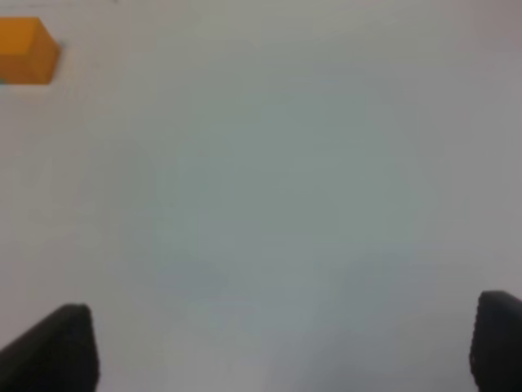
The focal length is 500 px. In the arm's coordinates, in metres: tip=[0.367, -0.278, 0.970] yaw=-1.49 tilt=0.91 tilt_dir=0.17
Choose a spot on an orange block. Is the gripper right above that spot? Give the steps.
Orange block: at (27, 51)
Going straight down, the gripper lands: below the image
Gap right in the image ~ -0.196 m
Gap up in the image ~ 0.260 m
Image right, in the arm's axes = (cos(yaw), sin(yaw)) = (cos(-1.49), sin(-1.49)) = (0.081, -0.997)
Image up, in the arm's axes = (-sin(yaw), cos(yaw)) = (0.997, 0.081)
Move = gap right * image right + gap up * image up = -0.196 * (0.081, -0.997) + 0.260 * (0.997, 0.081) = (0.243, 0.216) m
Goal = tip + move = (0.367, -0.278) + (0.243, 0.216) = (0.610, -0.062) m
Distance to move = sqrt(0.243**2 + 0.216**2) = 0.325 m
Lined up (within 0.02 m)? 0.325 >= 0.02, so no
